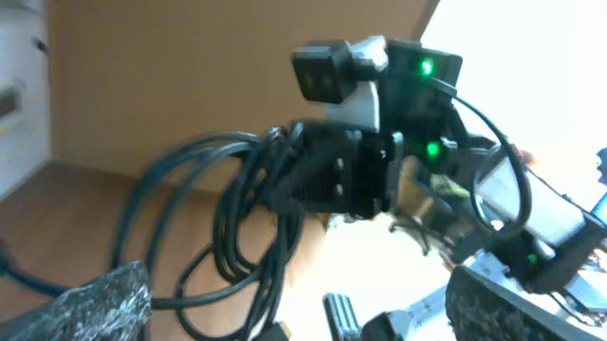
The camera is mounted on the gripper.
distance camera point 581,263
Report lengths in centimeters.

approx. 38.6 centimeters

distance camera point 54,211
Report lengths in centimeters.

approx. 69.2 centimeters

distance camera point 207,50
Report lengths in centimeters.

approx. 76.6 centimeters

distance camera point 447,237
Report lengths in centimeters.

approx. 284.4 centimeters

